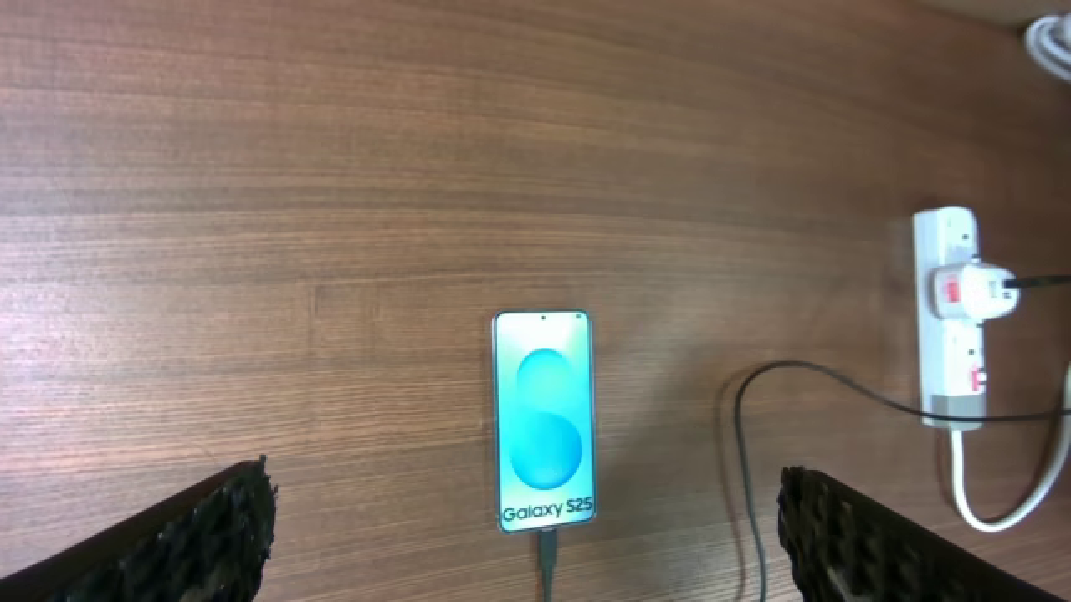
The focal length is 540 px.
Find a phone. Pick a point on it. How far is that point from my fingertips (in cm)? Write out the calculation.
Where the fingertips would meet: at (531, 494), depth ≈ 9.5 cm
Phone: at (541, 340), depth ≈ 36.9 cm
Forward = object depth − fingertip depth = 36.9 − 9.5 = 27.4 cm
Right of the fingertips ≈ 0.4 cm
Down from the fingertips ≈ -0.8 cm
Total distance = √(forward² + right² + down²) = √(27.4² + 0.4² + (-0.8)²) = 27.4 cm
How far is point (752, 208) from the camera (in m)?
0.452
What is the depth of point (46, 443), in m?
0.280
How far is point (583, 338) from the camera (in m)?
0.379
